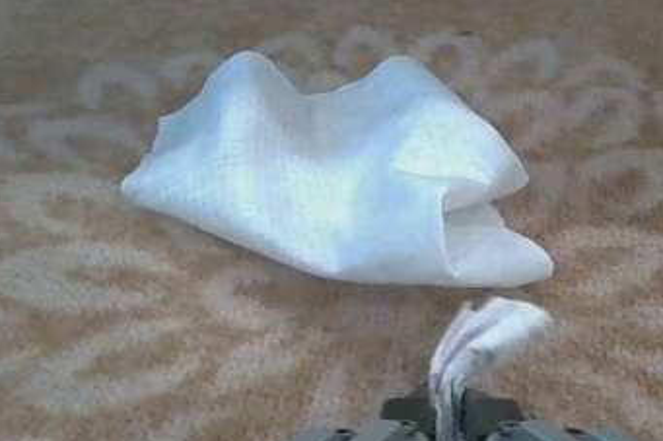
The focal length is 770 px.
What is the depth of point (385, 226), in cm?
25.5
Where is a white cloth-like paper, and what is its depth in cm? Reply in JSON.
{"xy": [370, 179], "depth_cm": 27.7}
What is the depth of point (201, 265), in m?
0.273
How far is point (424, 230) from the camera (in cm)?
24.6
